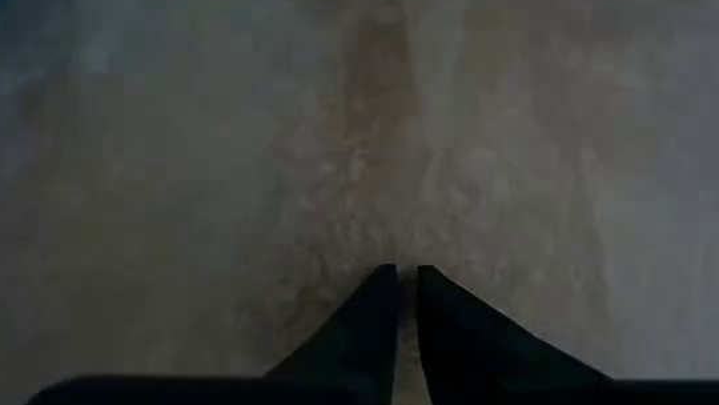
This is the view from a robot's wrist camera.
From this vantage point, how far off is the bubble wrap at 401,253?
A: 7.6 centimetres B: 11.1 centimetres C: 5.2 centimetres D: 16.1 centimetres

B: 11.1 centimetres

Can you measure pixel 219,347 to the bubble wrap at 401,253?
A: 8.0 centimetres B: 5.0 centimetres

B: 5.0 centimetres

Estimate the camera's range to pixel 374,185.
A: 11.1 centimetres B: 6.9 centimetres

A: 11.1 centimetres

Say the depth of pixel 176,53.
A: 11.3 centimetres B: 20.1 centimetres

A: 11.3 centimetres

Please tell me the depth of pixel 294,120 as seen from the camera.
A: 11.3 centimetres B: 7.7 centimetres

A: 11.3 centimetres

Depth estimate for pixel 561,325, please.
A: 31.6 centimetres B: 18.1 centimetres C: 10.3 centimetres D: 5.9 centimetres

C: 10.3 centimetres

